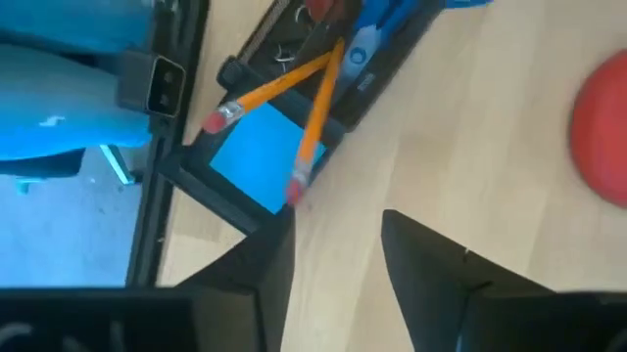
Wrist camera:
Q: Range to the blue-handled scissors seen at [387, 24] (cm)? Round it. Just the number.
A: 18
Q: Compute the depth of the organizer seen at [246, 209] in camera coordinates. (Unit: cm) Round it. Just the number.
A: 28
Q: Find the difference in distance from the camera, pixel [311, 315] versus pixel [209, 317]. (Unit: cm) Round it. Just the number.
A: 26
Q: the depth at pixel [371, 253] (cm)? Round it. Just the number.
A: 29
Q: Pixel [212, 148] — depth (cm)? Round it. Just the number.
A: 28
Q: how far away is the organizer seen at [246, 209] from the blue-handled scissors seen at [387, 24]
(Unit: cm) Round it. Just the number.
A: 18
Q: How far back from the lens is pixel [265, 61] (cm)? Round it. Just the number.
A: 27
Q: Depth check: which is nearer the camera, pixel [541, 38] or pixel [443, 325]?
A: pixel [443, 325]
